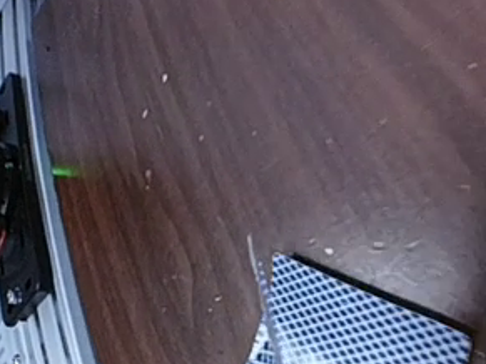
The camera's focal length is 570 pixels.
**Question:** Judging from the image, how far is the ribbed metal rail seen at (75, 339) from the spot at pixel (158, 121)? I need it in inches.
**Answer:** 5.5

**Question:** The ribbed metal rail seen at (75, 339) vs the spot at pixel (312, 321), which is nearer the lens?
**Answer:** spot at pixel (312, 321)

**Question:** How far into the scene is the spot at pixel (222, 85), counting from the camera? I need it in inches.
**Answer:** 10.4

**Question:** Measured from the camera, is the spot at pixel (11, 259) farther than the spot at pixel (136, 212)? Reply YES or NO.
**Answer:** YES

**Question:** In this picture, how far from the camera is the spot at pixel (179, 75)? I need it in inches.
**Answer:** 11.4

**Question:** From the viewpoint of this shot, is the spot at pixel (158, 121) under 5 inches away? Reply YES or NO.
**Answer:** NO

